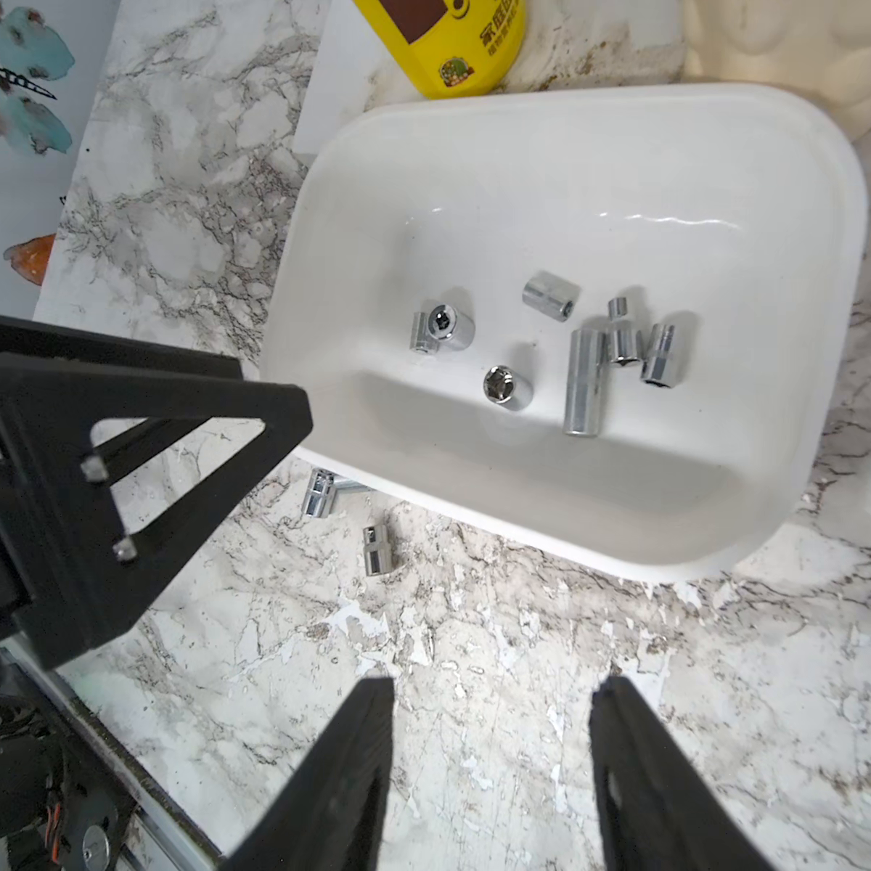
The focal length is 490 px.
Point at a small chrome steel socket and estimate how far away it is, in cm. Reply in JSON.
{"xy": [550, 295], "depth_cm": 25.4}
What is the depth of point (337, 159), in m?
0.250
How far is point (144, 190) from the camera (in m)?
0.432
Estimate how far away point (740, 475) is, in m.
0.210
